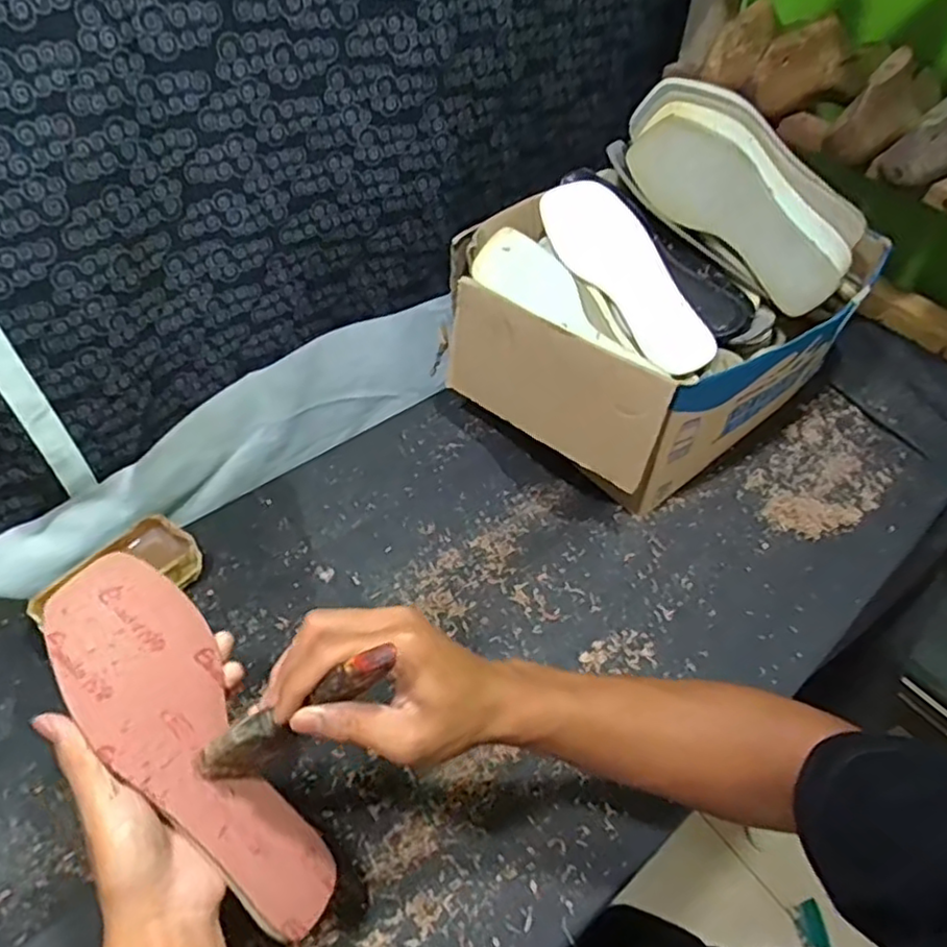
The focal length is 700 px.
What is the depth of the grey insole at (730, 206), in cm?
69.2
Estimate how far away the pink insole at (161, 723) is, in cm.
39.8
